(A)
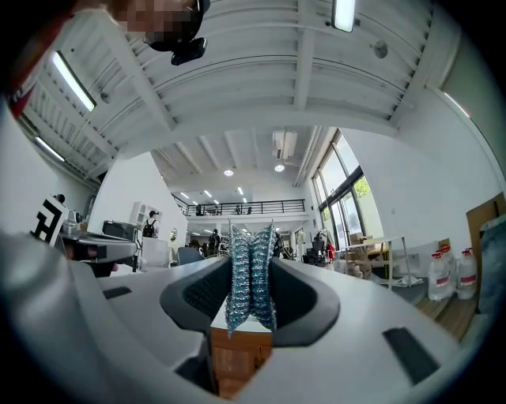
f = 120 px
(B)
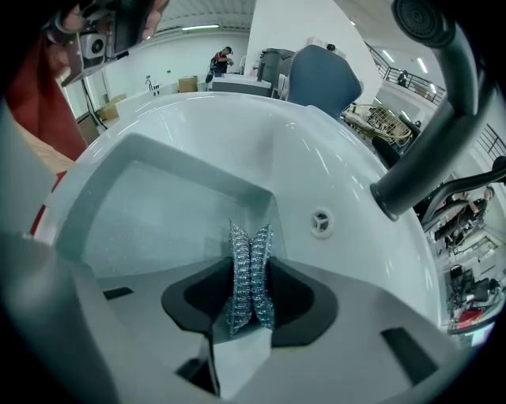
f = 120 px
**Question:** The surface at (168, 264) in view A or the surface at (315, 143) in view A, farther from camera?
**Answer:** the surface at (315, 143) in view A

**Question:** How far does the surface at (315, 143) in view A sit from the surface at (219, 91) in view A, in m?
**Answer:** 4.39 m

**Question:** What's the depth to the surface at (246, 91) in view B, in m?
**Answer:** 0.65 m

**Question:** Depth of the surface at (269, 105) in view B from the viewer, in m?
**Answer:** 0.21 m

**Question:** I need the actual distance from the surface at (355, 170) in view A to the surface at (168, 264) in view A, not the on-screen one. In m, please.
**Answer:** 4.96 m

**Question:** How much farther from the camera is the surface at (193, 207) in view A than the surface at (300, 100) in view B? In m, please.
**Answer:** 7.07 m

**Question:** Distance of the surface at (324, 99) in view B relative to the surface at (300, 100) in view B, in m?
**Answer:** 0.15 m

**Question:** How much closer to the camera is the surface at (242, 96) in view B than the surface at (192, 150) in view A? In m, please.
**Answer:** 5.99 m

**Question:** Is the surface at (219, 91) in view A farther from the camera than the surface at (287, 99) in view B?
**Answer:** yes

